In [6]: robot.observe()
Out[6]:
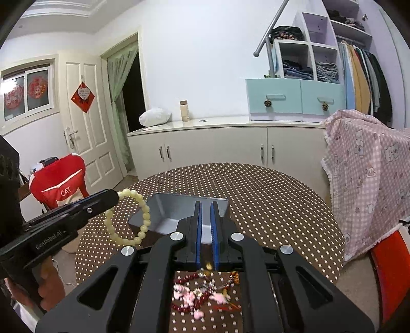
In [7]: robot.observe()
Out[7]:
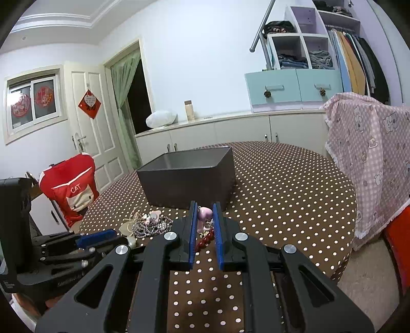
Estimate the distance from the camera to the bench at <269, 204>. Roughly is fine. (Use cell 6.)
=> 12 inches.
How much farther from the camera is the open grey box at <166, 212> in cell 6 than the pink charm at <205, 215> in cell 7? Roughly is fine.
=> 7 inches.
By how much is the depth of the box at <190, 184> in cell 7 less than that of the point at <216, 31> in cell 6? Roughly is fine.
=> 33 inches.
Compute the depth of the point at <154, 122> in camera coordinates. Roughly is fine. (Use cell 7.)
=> 59 inches.
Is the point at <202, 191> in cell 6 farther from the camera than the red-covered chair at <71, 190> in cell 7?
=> Nope.
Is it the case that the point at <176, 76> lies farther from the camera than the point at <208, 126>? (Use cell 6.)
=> Yep.
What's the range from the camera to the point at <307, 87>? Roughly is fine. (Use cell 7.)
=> 32 inches.
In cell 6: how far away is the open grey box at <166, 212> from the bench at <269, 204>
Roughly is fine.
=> 9 inches.
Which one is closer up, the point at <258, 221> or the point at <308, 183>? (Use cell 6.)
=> The point at <258, 221>.
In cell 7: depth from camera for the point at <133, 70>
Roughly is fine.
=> 69 inches.
